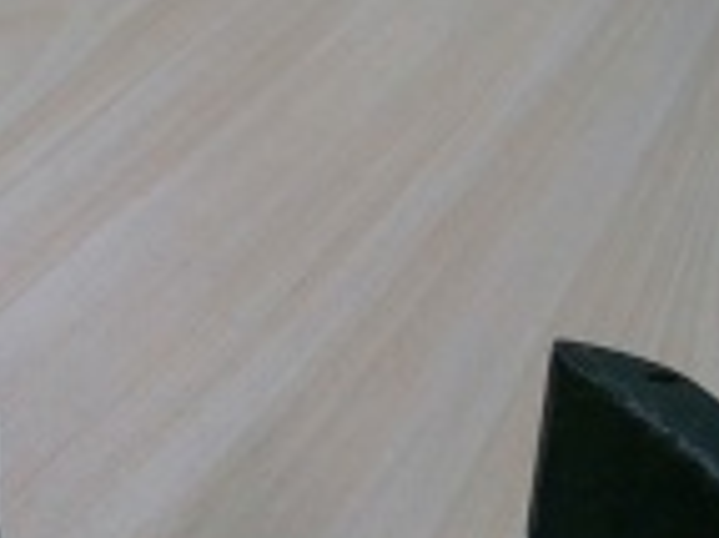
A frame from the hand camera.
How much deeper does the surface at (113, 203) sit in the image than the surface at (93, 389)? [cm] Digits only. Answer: 3.2
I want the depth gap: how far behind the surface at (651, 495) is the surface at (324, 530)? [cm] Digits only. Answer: 9.3
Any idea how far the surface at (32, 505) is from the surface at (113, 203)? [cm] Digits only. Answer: 7.1
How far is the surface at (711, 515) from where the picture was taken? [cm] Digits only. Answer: 8.0
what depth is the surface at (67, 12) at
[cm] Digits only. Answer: 25.2
